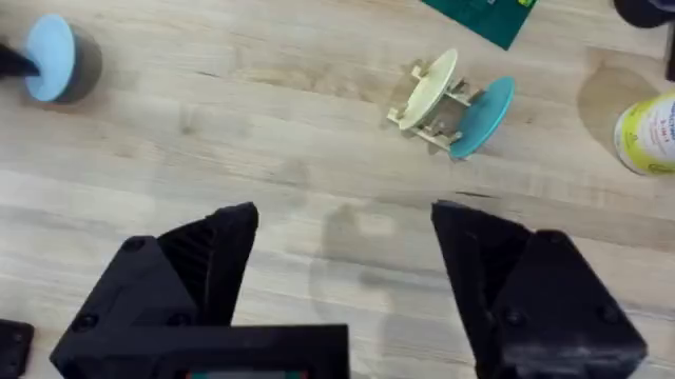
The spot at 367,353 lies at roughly 52 cm from the camera.
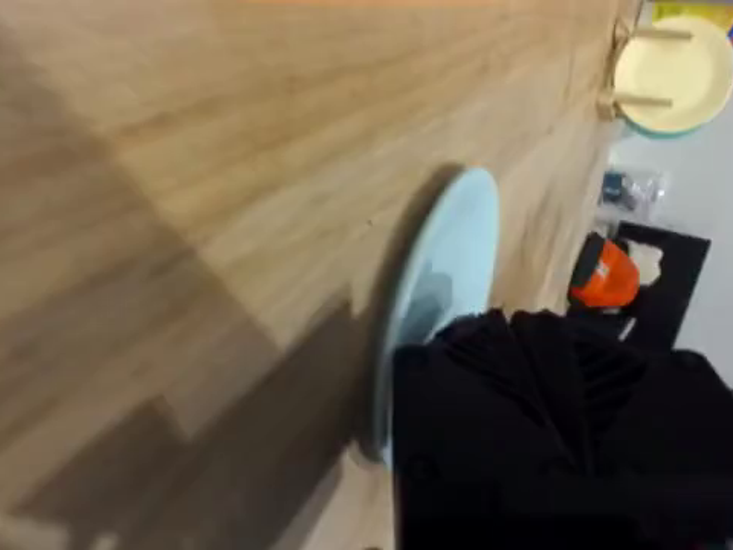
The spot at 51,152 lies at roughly 6 cm from the camera.
